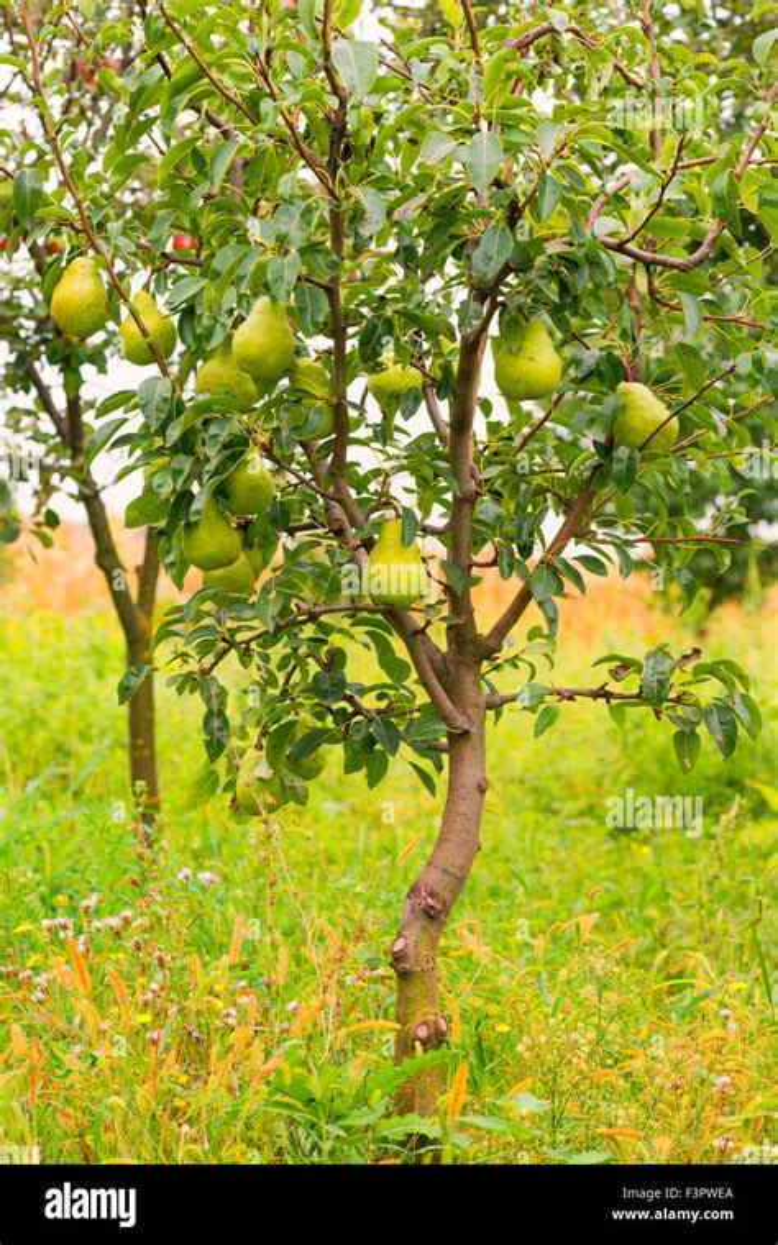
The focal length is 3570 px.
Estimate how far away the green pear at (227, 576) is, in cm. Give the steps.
Endpoints: (202, 576), (258, 576)
Actual size ≈ 6.5 cm
Size in pixels = 258 - 202 = 56 px
Distance from the camera = focal length × actual size / size in pixels = 3570 × 6.5 / 56 = 414.4 cm
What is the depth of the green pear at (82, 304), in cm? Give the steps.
Endpoints: (79, 256), (79, 341)
Actual size ≈ 9.7 cm
Size in pixels = 341 - 256 = 85 px
Distance from the camera = focal length × actual size / size in pixels = 3570 × 9.7 / 85 = 407.4 cm
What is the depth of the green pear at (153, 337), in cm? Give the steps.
Endpoints: (144, 290), (144, 366)
Actual size ≈ 8.9 cm
Size in pixels = 366 - 290 = 76 px
Distance from the camera = focal length × actual size / size in pixels = 3570 × 8.9 / 76 = 418.1 cm
